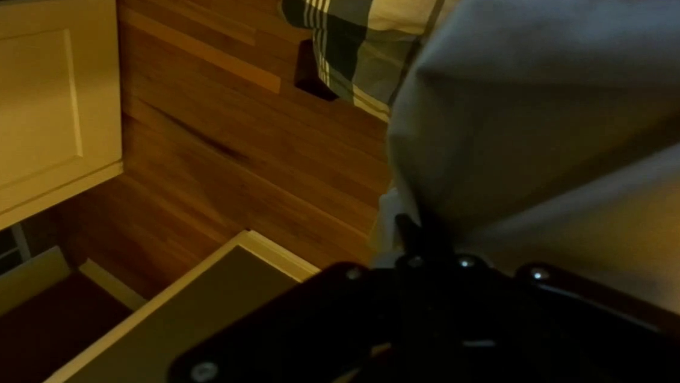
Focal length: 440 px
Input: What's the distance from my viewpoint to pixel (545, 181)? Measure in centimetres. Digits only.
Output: 14.5
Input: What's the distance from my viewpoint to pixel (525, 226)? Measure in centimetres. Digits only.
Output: 14.9
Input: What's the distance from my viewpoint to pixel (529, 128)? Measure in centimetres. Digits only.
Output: 14.0
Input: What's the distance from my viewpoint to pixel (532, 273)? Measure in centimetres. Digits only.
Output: 12.0
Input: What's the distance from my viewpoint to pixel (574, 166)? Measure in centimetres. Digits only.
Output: 14.0
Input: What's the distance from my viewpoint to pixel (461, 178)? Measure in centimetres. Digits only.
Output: 15.2
